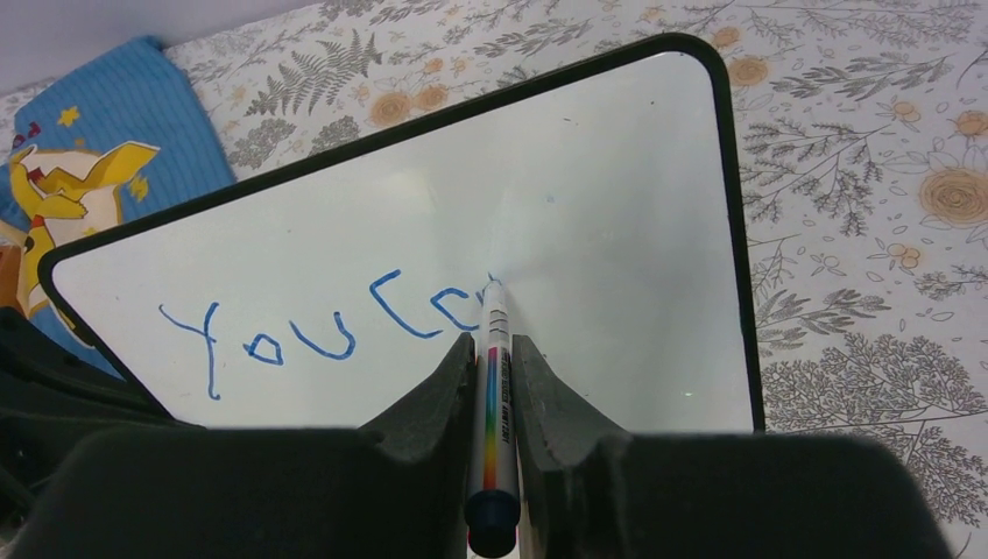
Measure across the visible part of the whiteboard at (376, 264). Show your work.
Actual span ≈ 30.2 cm
Edge pixels: (53, 294), (742, 231)
Apparent span = √((742 − 53)² + (294 − 231)²) = 692 px
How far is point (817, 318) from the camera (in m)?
0.30
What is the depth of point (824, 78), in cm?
35.9
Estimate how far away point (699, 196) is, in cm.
18.8
